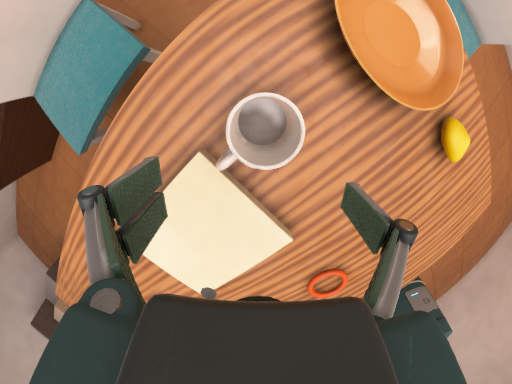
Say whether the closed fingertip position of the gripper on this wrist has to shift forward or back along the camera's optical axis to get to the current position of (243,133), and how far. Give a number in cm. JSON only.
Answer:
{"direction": "forward", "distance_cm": 11.5}

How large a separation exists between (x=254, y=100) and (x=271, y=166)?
0.375 ft

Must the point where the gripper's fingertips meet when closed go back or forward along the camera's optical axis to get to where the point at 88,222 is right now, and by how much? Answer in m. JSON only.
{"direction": "back", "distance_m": 0.096}

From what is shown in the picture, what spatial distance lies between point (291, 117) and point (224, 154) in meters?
0.101

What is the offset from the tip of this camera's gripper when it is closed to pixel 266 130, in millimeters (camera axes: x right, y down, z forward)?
(17, -89, 113)

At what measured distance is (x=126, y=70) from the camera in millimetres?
452

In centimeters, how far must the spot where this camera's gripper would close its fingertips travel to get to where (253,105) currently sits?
15.5

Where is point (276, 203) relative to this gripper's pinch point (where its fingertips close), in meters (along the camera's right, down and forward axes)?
(0.037, 0.020, 0.174)

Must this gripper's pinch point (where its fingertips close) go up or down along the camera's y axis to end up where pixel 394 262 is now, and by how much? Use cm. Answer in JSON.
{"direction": "down", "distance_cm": 3.5}

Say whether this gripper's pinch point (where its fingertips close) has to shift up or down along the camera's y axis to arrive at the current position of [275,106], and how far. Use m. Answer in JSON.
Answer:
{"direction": "up", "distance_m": 0.121}

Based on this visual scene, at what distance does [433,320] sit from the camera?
33 millimetres

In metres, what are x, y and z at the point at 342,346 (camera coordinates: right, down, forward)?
(0.010, 0.017, 0.017)

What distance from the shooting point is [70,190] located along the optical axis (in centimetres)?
114.5

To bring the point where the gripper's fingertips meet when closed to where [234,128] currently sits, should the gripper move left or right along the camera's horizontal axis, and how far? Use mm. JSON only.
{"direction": "left", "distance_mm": 24}

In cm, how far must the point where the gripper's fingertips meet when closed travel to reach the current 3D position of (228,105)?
16.5

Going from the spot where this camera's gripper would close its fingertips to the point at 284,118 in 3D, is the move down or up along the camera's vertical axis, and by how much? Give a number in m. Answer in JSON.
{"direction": "up", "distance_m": 0.105}

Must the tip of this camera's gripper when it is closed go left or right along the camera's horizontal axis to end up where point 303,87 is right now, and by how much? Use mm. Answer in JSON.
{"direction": "right", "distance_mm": 71}

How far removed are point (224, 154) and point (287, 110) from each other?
0.102m

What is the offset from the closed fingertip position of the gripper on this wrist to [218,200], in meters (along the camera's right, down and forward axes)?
(-0.056, 0.014, 0.142)

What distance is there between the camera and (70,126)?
50.5cm
